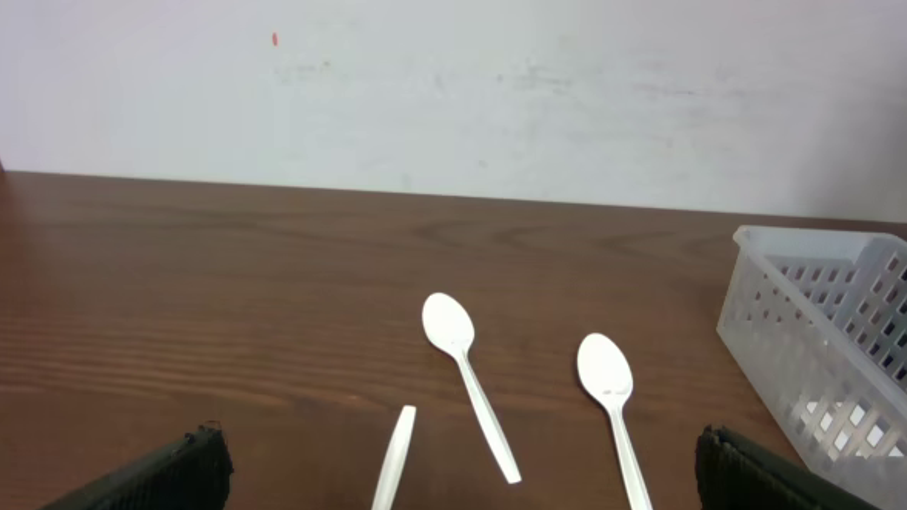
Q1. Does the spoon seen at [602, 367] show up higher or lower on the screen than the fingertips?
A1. In the photo, the spoon seen at [602, 367] appears higher than the fingertips.

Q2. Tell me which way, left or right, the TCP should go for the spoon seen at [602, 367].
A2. Right for the spoon seen at [602, 367].

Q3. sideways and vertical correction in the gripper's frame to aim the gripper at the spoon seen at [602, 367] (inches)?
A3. It's 4.1 inches right and 5.5 inches down.

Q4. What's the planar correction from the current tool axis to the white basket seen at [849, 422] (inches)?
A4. Move 8.2 inches right and 4.4 inches down.

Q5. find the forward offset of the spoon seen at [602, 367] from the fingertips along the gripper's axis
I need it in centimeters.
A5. The spoon seen at [602, 367] is 22.0 centimeters ahead.

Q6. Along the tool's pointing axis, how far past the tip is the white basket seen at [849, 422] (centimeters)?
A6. It's 13.2 centimeters.

